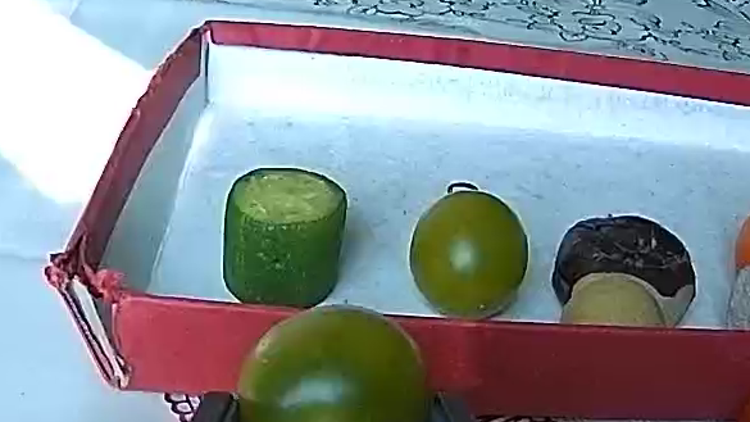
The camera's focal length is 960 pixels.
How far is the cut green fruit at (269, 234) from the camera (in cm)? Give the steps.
Real size ≈ 3.2 cm
Endpoints: (223, 230), (343, 242)
Size in the image = √((343 - 223)² + (242 - 230)²) = 121 px
Distance from the camera = focal length × real size / size in the image = 960 × 3.2 / 121 = 25.4 cm
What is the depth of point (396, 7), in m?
0.545
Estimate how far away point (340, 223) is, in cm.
26.2
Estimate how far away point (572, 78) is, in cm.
38.3
